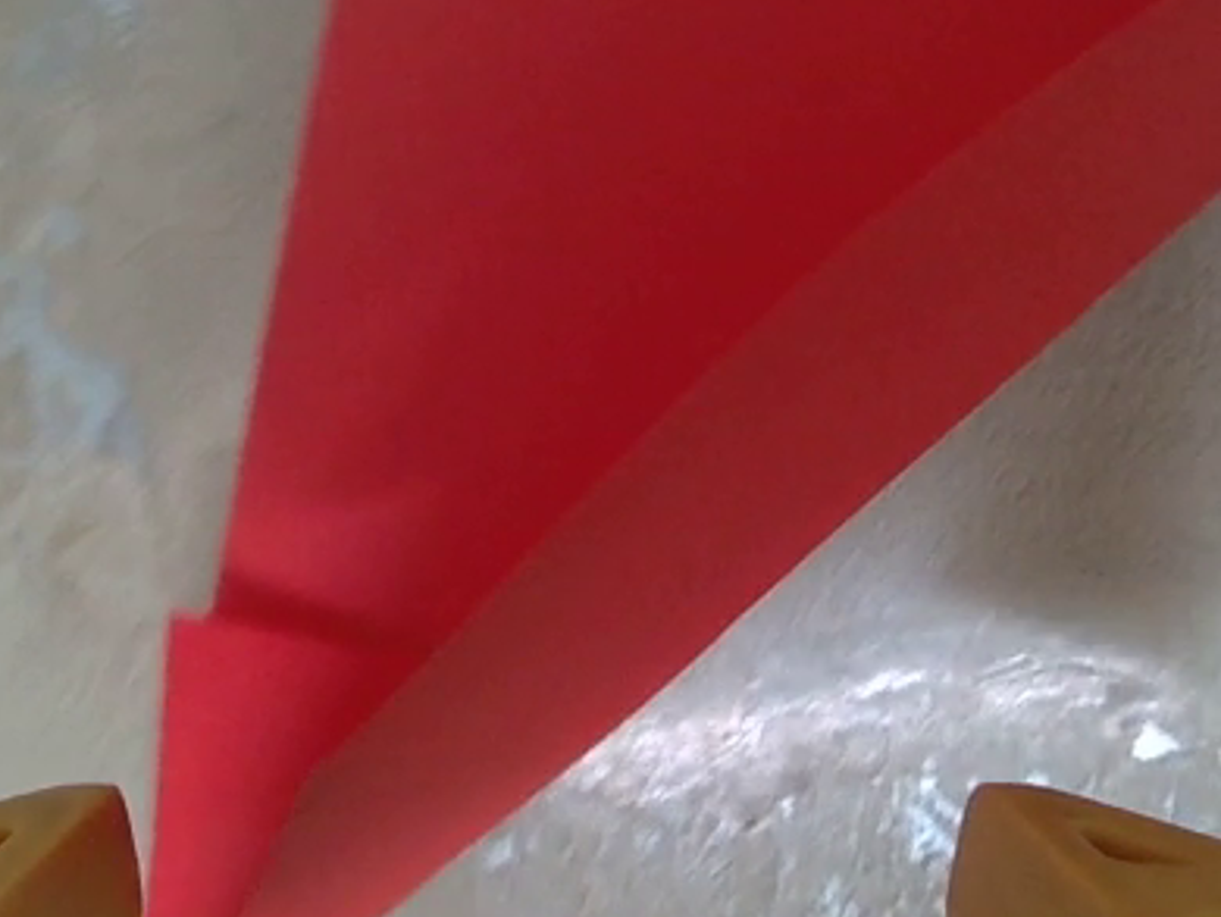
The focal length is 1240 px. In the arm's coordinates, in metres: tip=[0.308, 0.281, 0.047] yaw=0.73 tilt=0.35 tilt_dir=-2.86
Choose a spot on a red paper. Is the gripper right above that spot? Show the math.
Red paper: pixel (806, 17)
Where the gripper would land: (647, 648)
Offset right in the image ≈ 0.012 m
Offset up in the image ≈ 0.060 m
Image right, in the arm's axes = (cos(yaw), sin(yaw)) = (cos(0.73), sin(0.73)) = (0.745, 0.667)
Image up, in the arm's axes = (-sin(yaw), cos(yaw)) = (-0.667, 0.745)
Move = offset right * image right + offset up * image up = 0.012 * (0.745, 0.667) + 0.060 * (-0.667, 0.745) = (-0.031, 0.053) m
Goal = tip + move = (0.308, 0.281) + (-0.031, 0.053) = (0.277, 0.334) m
Length of the move = sqrt((-0.031)^2 + 0.053^2) = 0.061 m
Lined up (within 0.02 m)? 0.061 >= 0.02, so no
